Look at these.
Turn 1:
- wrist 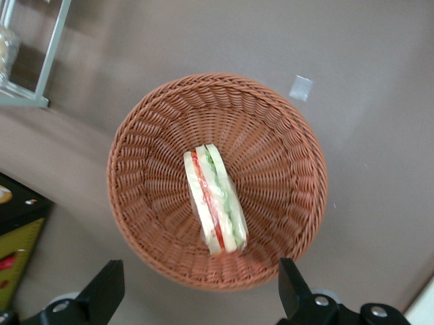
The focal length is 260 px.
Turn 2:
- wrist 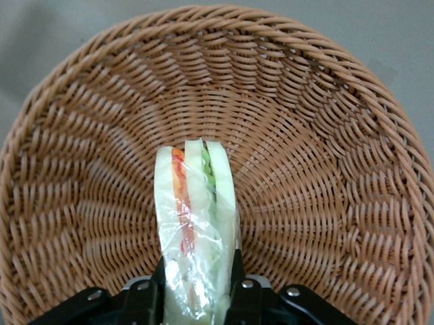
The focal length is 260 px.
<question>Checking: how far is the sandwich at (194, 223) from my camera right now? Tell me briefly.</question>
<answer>14.2cm, roughly.</answer>
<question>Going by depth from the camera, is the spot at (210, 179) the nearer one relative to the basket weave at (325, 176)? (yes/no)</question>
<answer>Yes</answer>
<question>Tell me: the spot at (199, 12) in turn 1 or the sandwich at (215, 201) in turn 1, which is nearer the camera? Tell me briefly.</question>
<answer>The sandwich at (215, 201) in turn 1 is in front.</answer>
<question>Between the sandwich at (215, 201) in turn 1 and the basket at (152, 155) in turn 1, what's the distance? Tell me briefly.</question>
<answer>Around 14.0cm, point to point.</answer>
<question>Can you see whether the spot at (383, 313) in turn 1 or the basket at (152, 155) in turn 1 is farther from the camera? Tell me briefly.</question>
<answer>That's the basket at (152, 155) in turn 1.</answer>
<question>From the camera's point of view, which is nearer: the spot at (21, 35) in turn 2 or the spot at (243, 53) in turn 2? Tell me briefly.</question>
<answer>The spot at (243, 53) in turn 2, it seems.</answer>
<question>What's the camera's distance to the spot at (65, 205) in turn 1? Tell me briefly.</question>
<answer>I'd say 44.0cm.</answer>
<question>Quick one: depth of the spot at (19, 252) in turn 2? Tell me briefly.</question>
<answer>Around 18.6cm.</answer>
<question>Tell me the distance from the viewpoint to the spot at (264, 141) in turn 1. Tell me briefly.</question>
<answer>Close to 37.2cm.</answer>
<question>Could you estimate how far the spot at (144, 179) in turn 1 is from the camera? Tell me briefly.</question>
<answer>I'd estimate 40.5cm.</answer>
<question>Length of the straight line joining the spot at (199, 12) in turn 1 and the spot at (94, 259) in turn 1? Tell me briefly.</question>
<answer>About 42.8cm.</answer>
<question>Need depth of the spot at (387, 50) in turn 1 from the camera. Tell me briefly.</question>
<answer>Roughly 34.7cm from the viewpoint.</answer>
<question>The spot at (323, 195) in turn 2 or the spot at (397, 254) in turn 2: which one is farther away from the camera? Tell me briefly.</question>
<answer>the spot at (323, 195) in turn 2</answer>
